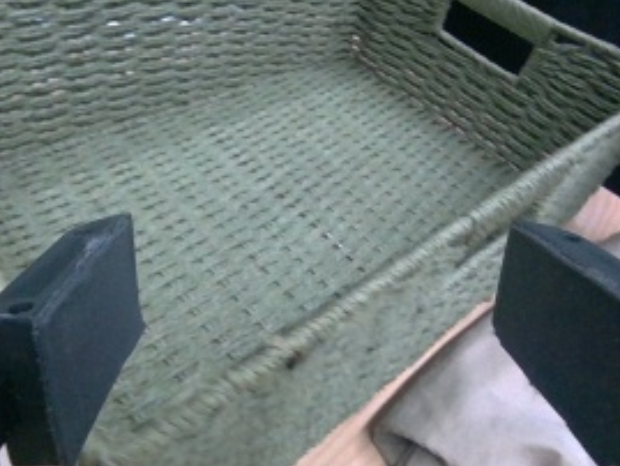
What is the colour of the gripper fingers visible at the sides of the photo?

The gripper fingers are black.

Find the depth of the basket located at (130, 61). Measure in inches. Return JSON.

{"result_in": 13.0}

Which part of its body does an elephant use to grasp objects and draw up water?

An elephant uses its trunk to grasp objects and draw up water.

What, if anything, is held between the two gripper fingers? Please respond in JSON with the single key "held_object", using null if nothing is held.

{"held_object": null}

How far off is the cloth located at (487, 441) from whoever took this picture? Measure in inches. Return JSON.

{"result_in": 8.5}

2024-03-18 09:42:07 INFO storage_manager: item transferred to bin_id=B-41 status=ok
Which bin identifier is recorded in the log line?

The recorded bin identifier is B-41.

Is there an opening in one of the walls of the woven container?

Yes, there is a rectangular opening in one of its walls.

